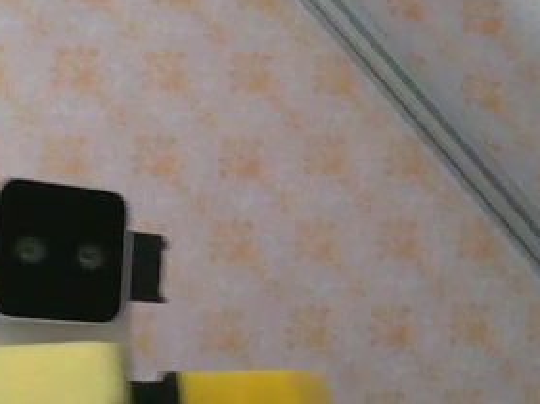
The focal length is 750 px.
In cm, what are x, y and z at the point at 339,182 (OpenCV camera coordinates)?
(7.5, -1.9, 84.5)

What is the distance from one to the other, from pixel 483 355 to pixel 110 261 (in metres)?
0.700

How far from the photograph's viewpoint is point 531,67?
2.390 feet

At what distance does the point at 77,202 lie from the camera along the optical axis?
0.229m

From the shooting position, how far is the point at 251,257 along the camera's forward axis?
0.805 meters

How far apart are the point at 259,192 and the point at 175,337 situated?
0.596 feet

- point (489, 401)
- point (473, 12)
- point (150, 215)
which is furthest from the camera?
point (489, 401)

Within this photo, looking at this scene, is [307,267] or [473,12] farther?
[307,267]

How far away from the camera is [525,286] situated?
0.875m

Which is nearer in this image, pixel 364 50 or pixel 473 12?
pixel 473 12

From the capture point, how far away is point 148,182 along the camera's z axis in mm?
791

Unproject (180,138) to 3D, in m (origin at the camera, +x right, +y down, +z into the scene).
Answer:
(-0.096, -0.066, 0.809)

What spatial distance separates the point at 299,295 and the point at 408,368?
0.147m

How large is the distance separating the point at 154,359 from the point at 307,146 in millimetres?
286

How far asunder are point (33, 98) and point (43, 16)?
8.9cm

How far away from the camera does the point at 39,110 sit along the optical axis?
775 mm

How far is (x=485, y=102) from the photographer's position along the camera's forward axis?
2.656ft

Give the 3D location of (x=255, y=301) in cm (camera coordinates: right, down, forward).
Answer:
(-1.6, 10.7, 79.8)

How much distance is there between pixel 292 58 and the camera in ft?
2.808

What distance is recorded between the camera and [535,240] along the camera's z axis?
86.3 cm

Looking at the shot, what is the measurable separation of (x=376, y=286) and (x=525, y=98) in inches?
9.48

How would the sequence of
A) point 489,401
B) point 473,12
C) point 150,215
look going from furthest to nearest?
point 489,401 > point 150,215 > point 473,12

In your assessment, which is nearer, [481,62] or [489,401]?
[481,62]
